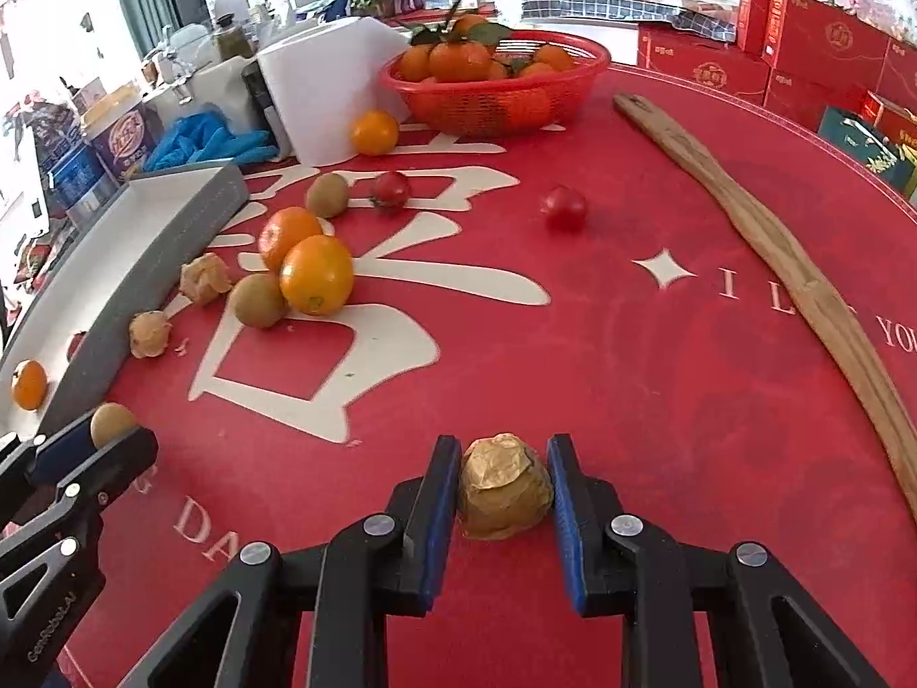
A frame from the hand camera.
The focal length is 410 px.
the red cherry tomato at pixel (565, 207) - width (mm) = 22
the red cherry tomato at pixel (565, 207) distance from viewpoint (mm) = 184
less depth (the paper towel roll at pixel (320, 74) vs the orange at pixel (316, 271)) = orange
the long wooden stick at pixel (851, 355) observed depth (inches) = 5.2
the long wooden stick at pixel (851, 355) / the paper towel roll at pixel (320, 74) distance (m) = 0.337
